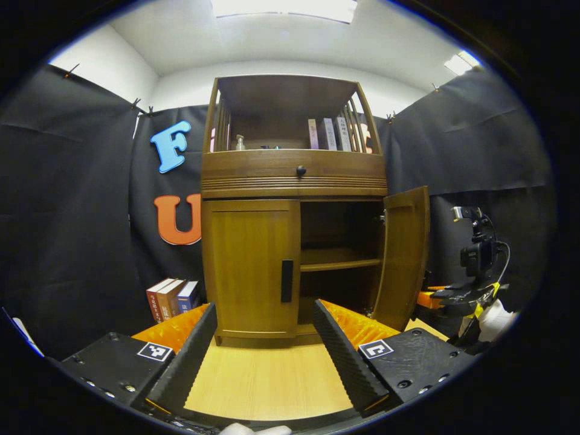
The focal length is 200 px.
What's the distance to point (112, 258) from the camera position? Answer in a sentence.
It's roughly 23.5 inches from the lens.
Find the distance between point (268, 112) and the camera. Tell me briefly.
31.2 inches from the camera.
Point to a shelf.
(339, 264)
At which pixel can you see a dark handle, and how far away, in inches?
(286, 281), 19.8 inches
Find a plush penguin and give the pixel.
I don't see a plush penguin.
